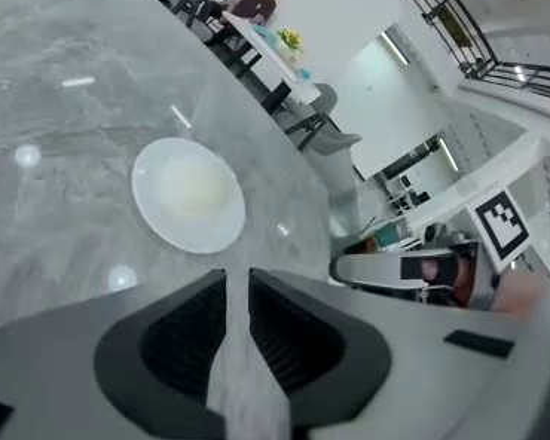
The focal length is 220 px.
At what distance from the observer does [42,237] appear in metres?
0.123

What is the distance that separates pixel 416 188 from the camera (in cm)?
527.3

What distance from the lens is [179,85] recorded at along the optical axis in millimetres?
316

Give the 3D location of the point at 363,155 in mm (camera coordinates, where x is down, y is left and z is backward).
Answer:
(-1443, -2129, -5105)

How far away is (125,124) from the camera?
212 millimetres

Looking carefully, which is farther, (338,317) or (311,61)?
(311,61)

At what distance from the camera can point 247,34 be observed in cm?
88.8

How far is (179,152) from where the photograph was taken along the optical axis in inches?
10.46

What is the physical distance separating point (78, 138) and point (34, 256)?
12.3cm

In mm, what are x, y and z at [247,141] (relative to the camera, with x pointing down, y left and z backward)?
(-149, 51, -410)

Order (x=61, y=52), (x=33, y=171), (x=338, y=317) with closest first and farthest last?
(x=338, y=317) → (x=33, y=171) → (x=61, y=52)

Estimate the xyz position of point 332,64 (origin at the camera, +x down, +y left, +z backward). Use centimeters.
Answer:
(-191.1, -80.7, -240.6)

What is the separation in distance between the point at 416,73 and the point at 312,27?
305.3cm

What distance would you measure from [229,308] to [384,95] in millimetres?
5326

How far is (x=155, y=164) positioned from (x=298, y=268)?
260 mm

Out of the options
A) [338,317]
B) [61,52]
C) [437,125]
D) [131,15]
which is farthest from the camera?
[437,125]

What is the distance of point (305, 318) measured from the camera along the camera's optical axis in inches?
3.19

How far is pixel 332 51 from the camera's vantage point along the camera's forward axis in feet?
7.501

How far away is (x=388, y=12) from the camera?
1.863 metres

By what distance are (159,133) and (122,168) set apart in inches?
3.27

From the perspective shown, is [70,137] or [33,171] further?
[70,137]

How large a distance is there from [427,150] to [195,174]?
19.561ft
